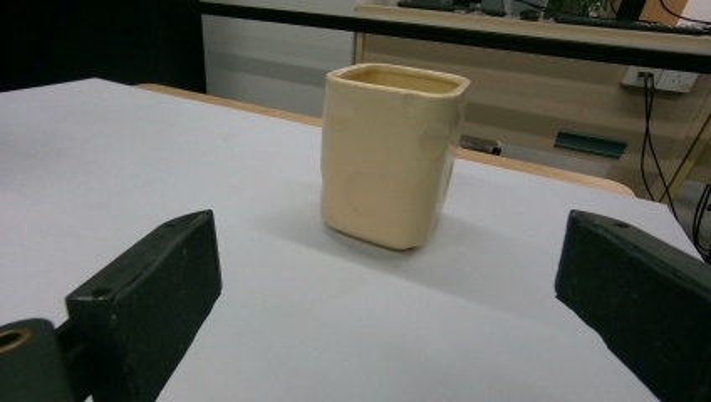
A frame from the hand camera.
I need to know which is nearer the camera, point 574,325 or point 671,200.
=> point 574,325
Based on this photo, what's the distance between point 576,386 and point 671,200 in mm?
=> About 1444 mm apart.
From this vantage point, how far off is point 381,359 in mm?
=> 178 mm or so.
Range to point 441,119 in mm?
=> 203 mm.
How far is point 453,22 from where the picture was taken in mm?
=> Estimated at 1107 mm.
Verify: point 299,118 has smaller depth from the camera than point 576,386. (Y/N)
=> N
